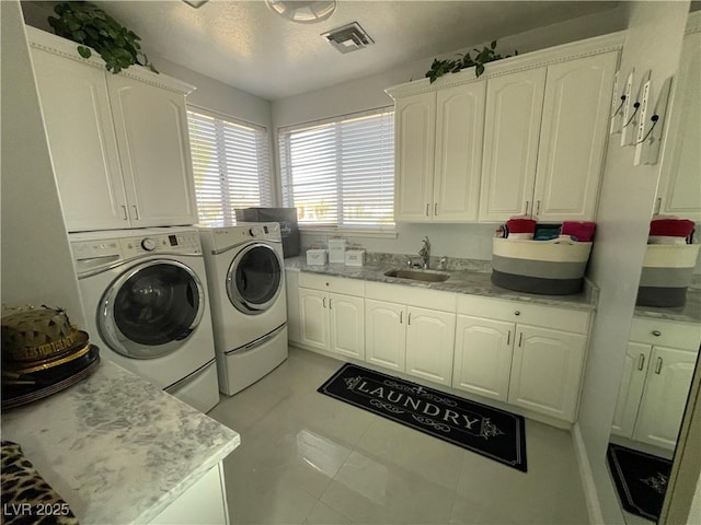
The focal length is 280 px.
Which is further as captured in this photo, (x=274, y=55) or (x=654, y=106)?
(x=274, y=55)

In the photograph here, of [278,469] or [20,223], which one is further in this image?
[278,469]

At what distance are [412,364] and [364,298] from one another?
2.09ft

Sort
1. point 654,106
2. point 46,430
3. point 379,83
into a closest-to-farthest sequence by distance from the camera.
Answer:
point 46,430, point 654,106, point 379,83

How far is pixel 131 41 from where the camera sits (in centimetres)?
170

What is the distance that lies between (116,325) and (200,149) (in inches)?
72.7

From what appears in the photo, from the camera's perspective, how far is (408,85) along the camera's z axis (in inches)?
83.7

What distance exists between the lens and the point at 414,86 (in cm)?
211

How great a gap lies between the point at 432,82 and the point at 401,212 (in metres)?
0.95

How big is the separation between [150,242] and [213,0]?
1.43 meters

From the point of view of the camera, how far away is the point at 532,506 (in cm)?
135

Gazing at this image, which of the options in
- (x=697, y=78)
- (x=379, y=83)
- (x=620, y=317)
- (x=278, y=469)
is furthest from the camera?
(x=379, y=83)

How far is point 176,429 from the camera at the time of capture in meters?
0.66

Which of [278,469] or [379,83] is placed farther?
[379,83]

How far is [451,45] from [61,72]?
8.02 ft

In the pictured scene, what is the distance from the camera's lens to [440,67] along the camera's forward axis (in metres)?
1.97

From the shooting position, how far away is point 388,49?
2.16 meters

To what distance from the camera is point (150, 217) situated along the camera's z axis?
188 cm

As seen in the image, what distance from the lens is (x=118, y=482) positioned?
532mm

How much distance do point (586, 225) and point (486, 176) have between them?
0.66 metres

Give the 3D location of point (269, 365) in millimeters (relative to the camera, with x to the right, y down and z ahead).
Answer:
(-697, 896, 2432)

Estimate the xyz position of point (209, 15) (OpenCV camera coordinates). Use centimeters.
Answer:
(-87, -153, 174)

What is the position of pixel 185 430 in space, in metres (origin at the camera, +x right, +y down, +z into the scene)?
(-0.38, 0.39, 0.65)
